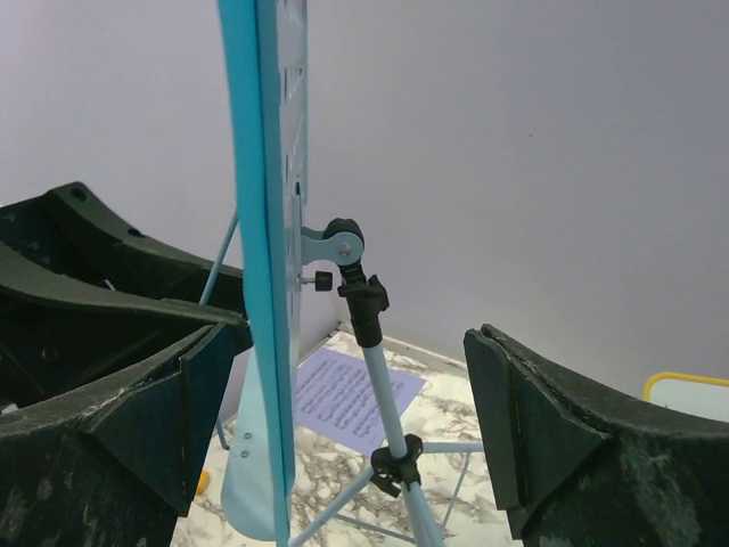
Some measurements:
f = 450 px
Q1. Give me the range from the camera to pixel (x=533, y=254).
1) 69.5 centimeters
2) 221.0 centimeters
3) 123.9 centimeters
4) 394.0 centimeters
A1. 1

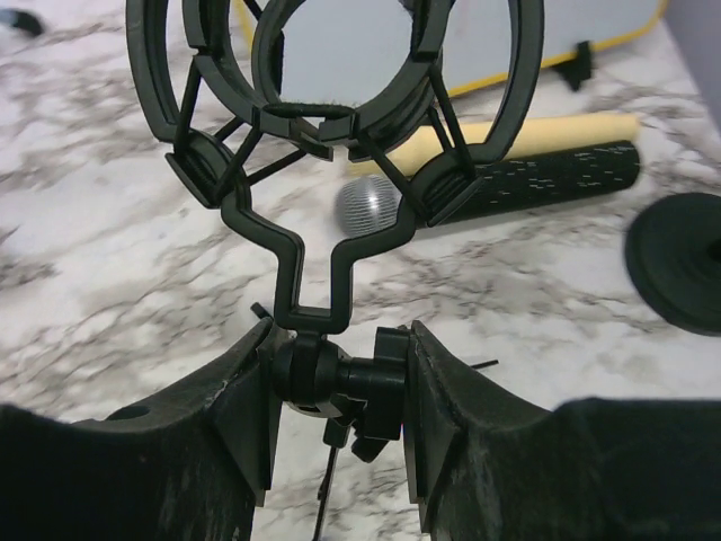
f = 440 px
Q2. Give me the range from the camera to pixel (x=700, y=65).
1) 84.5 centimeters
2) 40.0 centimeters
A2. 2

